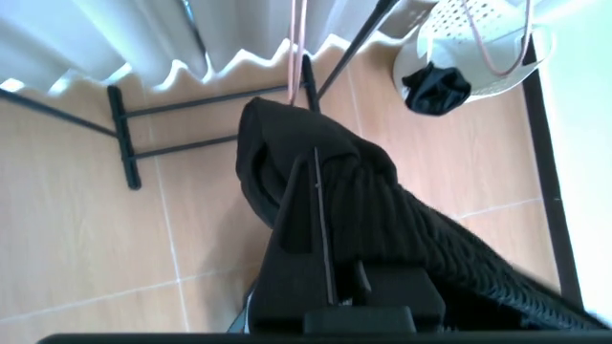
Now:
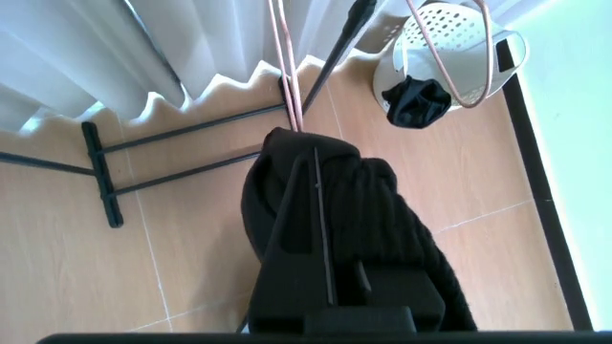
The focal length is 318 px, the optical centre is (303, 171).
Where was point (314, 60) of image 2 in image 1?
[337, 40]
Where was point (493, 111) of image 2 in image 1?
[511, 104]
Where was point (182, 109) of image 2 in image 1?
[203, 80]
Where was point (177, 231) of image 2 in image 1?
[192, 198]
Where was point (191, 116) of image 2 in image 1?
[212, 88]
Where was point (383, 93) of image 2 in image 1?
[404, 78]
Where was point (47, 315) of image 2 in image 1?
[67, 266]
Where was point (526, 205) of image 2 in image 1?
[534, 202]
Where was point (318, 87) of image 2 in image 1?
[340, 69]
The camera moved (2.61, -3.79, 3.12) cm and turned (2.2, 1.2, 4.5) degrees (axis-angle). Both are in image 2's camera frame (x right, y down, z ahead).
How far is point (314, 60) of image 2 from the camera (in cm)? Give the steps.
In image 1: (337, 40)
Lens distortion: small
Without the rotation = (337, 40) rotated by (-2.2, -1.2, -4.5) degrees = (320, 52)
Parallax in y = 52 - 60 = -8 px, too small to triangulate
Depth by eye ~ 134.1 cm
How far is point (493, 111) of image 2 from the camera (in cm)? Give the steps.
In image 1: (511, 104)
Lens distortion: small
Without the rotation = (511, 104) rotated by (-2.2, -1.2, -4.5) degrees = (495, 102)
Parallax in y = 102 - 111 = -9 px, too small to triangulate
Depth by eye ~ 147.9 cm
